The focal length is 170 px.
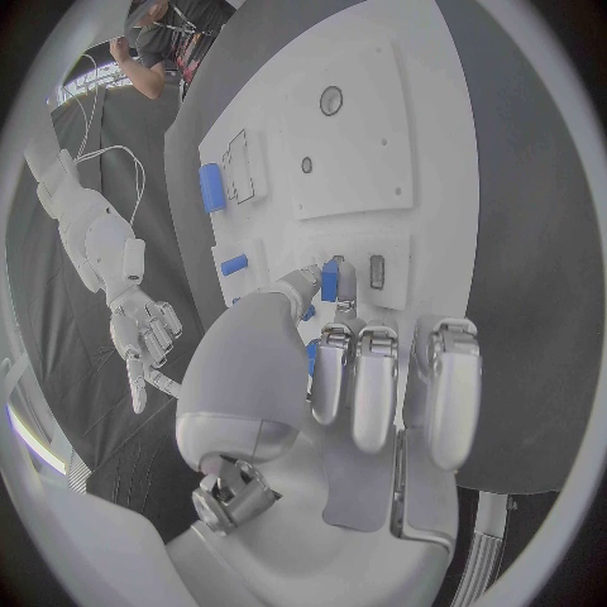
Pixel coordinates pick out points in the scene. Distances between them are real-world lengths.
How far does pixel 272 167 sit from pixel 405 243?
154 millimetres

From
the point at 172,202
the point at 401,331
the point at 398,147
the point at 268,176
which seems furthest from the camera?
the point at 172,202

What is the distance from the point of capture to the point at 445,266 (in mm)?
107

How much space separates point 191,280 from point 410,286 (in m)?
0.60

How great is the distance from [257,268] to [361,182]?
0.16 metres

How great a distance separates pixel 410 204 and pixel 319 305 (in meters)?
0.13

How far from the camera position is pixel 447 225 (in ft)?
0.32

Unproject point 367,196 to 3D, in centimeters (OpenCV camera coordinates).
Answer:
(4.8, -6.8, 12.0)

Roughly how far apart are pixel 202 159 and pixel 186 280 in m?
0.88

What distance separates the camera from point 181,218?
41.0cm

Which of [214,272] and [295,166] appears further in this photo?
[214,272]

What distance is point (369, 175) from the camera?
112 mm

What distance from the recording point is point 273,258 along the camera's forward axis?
8.54 inches

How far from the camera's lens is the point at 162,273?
0.81 metres

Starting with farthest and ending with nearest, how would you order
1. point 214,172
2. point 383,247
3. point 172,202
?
point 172,202
point 214,172
point 383,247

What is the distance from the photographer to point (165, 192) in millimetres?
709

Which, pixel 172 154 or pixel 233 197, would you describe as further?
pixel 172 154

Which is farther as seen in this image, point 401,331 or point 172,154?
point 172,154

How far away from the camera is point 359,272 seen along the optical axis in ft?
0.48

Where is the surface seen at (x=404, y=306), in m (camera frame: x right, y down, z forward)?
(0.083, 0.002, 0.132)

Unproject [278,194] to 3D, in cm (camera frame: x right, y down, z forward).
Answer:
(-3.2, -10.0, 17.7)

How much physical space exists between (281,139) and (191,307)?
1138 millimetres

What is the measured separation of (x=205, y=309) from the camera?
0.49m
